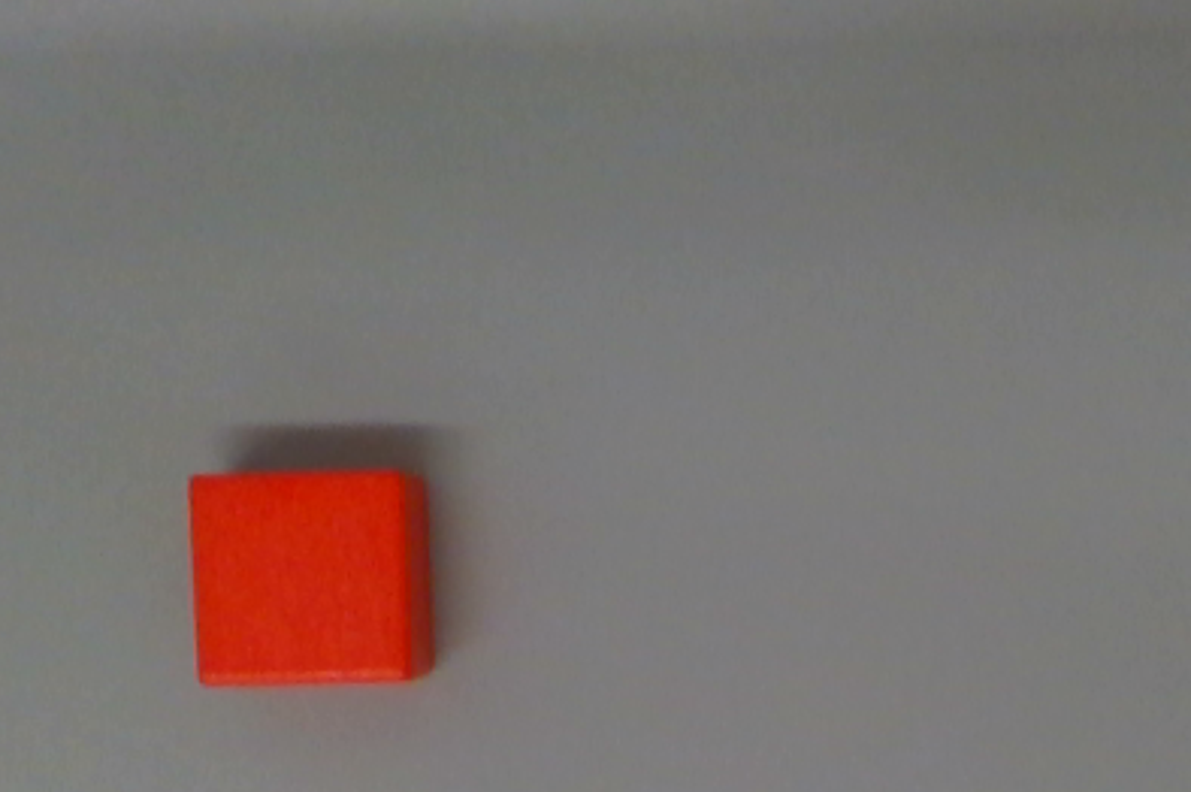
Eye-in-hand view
[request] How wide is the red block from the gripper's point of view?
A. 4.8 centimeters
B. 6.8 centimeters
[reply] A
[request] The red block is how far from the camera?
A. 38.5 centimeters
B. 84.4 centimeters
[reply] A
